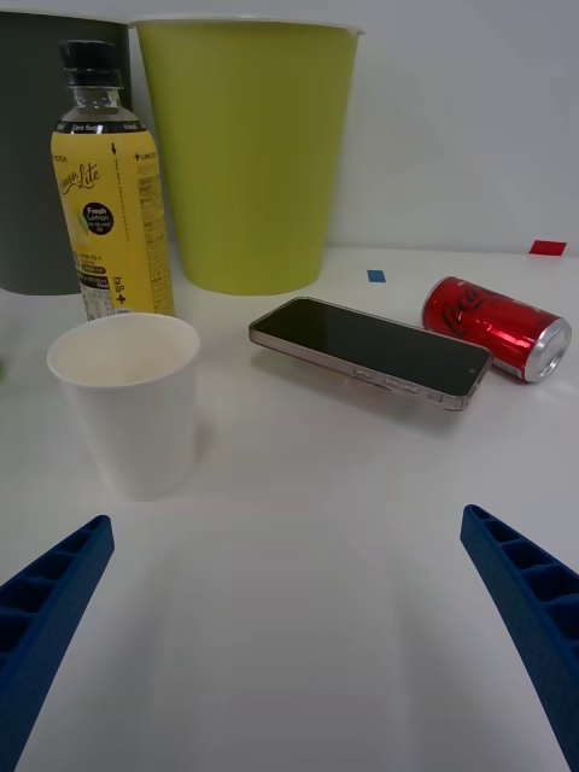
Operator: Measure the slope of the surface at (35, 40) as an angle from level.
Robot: approx. 83 deg
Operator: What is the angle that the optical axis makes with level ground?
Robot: approx. 34 deg
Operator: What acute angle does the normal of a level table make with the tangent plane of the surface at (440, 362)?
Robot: approx. 89 deg
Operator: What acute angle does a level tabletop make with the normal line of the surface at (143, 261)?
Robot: approx. 1 deg
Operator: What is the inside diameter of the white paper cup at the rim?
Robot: approx. 6.5 cm
